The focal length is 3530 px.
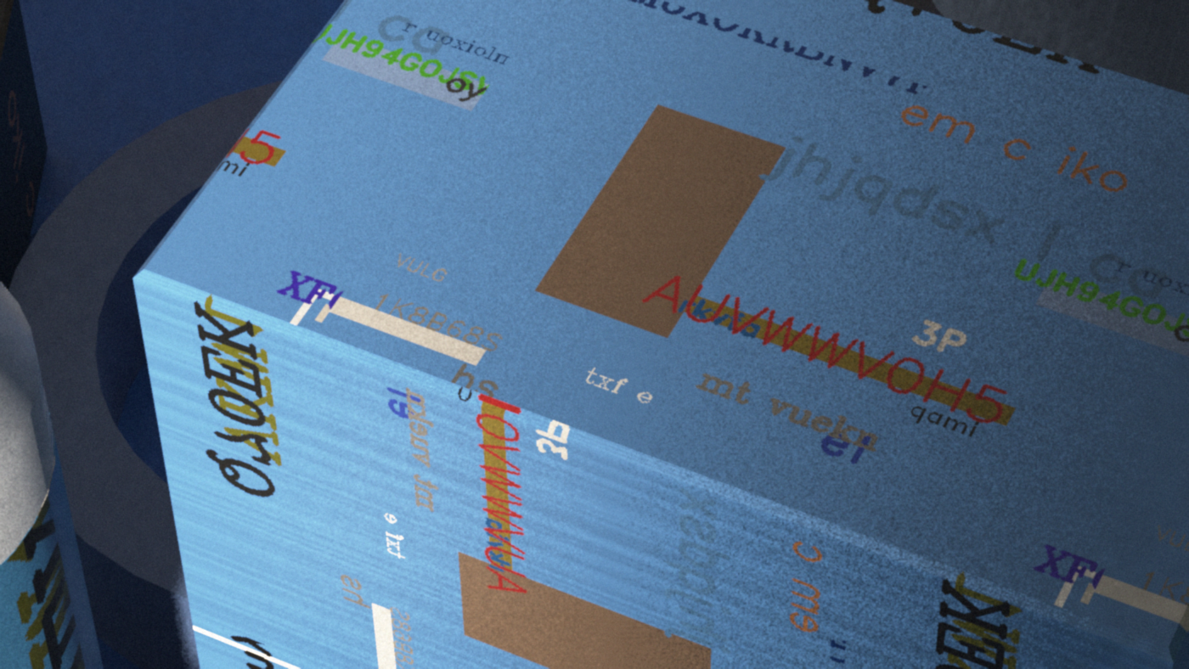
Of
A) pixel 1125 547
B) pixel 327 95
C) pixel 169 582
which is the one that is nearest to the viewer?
pixel 1125 547

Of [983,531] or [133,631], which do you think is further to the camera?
[133,631]

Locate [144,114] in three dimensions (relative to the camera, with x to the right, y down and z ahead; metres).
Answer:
(-0.072, -0.036, 0.568)

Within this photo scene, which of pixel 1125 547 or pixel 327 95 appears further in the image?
pixel 327 95

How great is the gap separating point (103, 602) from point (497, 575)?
0.567ft

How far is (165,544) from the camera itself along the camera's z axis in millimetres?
481

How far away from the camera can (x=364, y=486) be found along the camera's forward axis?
0.328 m

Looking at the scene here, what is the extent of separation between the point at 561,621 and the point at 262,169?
51 millimetres

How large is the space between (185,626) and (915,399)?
19.4 cm

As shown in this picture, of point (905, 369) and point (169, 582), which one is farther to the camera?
point (169, 582)

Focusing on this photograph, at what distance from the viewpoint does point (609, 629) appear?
327 mm

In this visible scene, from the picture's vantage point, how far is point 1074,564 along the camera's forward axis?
297mm

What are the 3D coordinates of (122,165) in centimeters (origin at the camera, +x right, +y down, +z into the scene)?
(-7.1, -2.5, 52.8)

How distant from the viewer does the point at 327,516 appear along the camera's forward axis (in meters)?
0.335

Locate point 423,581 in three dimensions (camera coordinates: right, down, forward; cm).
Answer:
(-1.6, 2.4, 33.6)

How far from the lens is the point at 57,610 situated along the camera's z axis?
41.8 centimetres

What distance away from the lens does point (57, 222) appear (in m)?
0.520

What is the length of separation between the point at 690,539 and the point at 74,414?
203 millimetres

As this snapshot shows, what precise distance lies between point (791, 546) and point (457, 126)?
5.6cm

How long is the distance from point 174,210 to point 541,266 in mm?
211

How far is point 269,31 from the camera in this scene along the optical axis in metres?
0.580

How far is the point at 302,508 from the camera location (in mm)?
336

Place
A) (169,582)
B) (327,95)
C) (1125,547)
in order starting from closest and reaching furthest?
(1125,547) < (327,95) < (169,582)
